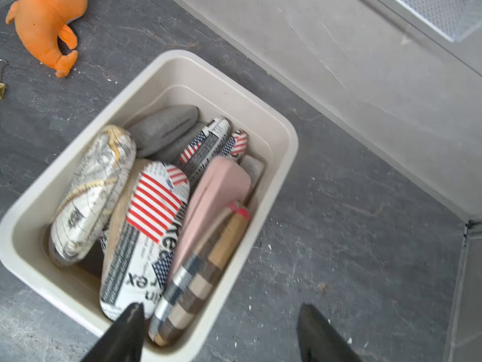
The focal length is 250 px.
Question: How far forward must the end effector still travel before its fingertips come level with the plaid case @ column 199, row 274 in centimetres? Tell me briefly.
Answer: Something like 12.3 centimeters.

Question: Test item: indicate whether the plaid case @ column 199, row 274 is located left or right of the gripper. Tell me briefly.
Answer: Left for the plaid case @ column 199, row 274.

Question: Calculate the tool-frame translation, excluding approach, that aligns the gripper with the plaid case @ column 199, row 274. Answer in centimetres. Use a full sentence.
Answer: It's 2.9 centimeters to the left and 11.4 centimeters down in the gripper's frame.

